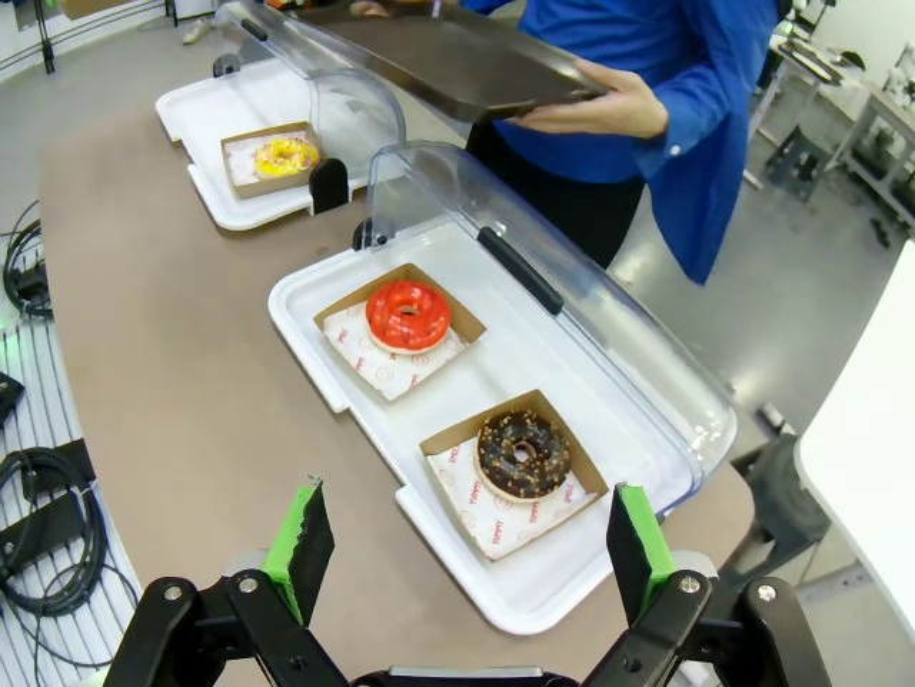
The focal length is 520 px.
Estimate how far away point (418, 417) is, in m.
0.52
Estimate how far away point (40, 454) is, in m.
0.53
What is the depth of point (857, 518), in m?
0.55
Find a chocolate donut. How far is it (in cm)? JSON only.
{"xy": [516, 478], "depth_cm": 46.7}
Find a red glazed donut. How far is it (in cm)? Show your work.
Position in the image: (408, 314)
Opposite edges: (366, 317), (449, 317)
Size in the image = 449 - 366 = 83 px
True size ≈ 8.9 cm
Distance = focal length * true size / size in the image = 520 * 8.9 / 83 = 55.8 cm
